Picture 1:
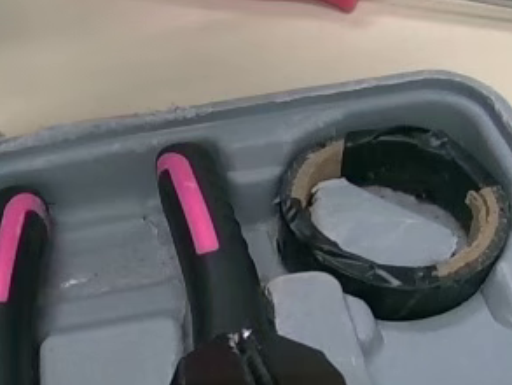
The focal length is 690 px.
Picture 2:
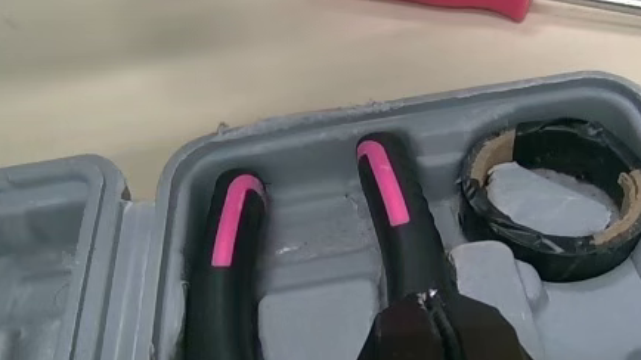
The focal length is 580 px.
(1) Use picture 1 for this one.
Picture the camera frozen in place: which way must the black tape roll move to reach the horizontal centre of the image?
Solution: left
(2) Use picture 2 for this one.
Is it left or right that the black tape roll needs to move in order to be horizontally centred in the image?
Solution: left
